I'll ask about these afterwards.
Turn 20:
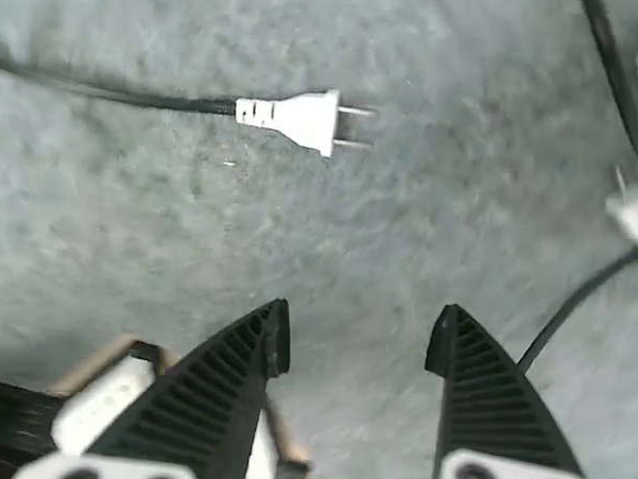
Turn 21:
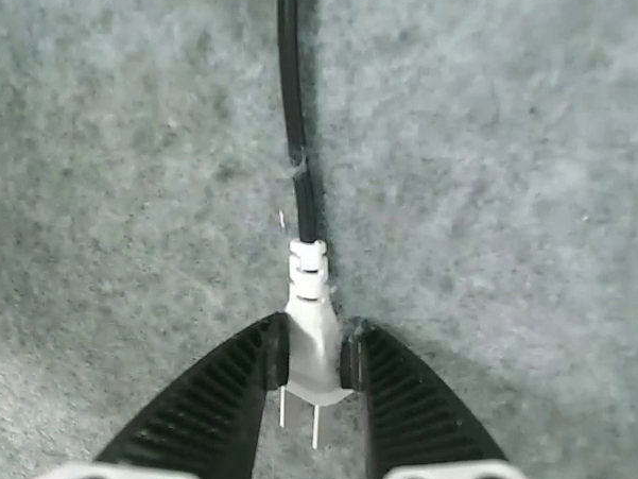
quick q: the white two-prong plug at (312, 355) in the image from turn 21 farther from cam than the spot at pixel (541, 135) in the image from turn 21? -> Yes
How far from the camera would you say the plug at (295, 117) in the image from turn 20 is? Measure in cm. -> Approximately 18.7 centimeters
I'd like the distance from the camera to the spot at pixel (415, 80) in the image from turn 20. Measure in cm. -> Approximately 18.2 centimeters
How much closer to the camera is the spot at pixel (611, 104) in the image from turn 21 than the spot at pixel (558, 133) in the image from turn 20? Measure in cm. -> 10.1 centimeters
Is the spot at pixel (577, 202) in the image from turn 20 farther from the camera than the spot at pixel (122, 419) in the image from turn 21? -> Yes
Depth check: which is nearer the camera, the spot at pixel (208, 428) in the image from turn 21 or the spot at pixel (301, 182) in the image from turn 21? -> The spot at pixel (208, 428) in the image from turn 21
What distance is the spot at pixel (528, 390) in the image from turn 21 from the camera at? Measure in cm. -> Approximately 11.6 centimeters
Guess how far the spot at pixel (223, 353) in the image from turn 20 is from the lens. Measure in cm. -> Approximately 10.5 centimeters
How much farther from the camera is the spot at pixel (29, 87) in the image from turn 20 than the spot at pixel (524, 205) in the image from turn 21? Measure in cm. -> 8.8 centimeters
